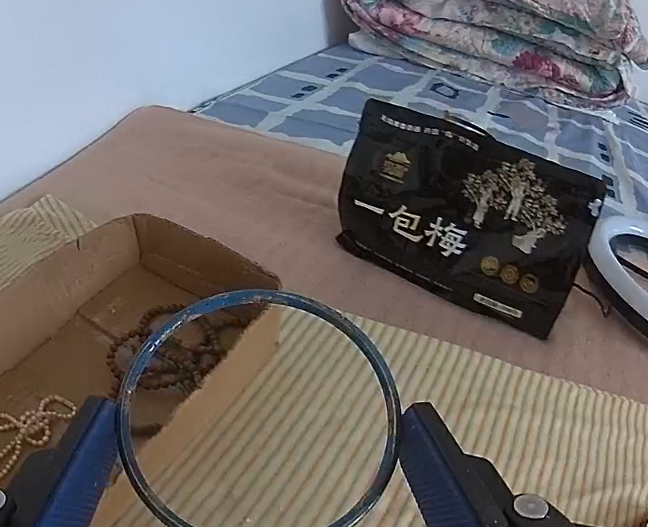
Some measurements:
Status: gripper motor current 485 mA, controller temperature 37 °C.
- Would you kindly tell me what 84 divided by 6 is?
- 84 divided by 6 is 14.
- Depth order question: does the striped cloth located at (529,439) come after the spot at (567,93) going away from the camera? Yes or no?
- No
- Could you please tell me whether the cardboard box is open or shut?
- The cardboard box is open at the top.
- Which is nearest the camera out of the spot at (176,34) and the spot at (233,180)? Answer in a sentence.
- That would be the spot at (233,180).
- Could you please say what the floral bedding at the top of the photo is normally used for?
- It is normally used to keep someone warm and comfortable in bed.
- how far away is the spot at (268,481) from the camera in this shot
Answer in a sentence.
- The depth is 29.6 cm.
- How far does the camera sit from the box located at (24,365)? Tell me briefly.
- Depth: 33.3 cm.
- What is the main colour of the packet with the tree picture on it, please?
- Black
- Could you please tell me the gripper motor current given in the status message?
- 485 mA
